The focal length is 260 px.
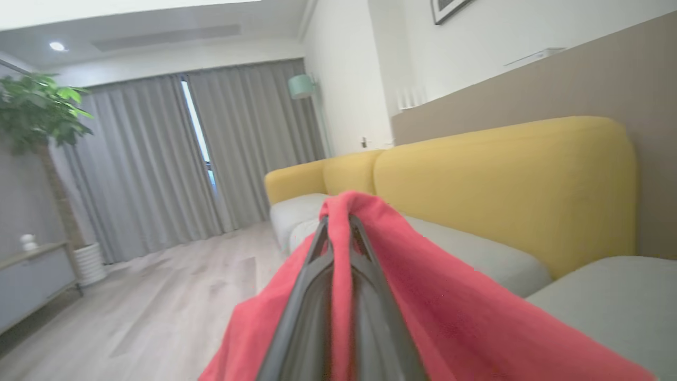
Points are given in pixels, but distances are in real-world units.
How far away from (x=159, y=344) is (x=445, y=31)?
2.304 meters

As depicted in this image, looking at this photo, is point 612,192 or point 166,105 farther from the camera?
point 166,105

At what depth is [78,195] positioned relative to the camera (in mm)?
2756

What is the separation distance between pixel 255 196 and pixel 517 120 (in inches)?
117.92

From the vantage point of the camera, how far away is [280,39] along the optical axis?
3260mm

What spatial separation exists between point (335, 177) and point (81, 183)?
9.449 feet

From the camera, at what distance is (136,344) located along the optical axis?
123.7 centimetres

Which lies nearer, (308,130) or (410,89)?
(410,89)

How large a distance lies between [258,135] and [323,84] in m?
1.067

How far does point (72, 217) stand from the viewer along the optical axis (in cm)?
226.4

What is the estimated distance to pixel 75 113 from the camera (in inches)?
89.23

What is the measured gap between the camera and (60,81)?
2.598 m

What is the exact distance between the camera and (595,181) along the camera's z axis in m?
0.623

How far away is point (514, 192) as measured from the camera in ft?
2.482

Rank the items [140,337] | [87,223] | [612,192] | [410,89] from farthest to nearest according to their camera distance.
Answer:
[87,223] → [410,89] → [140,337] → [612,192]

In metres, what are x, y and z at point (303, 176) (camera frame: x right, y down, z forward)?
(-0.366, -0.272, 2.704)

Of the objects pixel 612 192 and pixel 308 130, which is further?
pixel 308 130

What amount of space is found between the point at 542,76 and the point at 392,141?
3.510ft

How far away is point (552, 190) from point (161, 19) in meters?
3.388

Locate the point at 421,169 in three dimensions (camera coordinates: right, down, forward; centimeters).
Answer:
(37.2, -15.2, 117.3)

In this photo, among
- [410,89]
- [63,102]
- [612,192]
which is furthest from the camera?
[63,102]

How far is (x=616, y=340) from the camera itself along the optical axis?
340 mm

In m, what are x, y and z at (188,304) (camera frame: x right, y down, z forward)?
(-0.930, 0.626, 1.572)
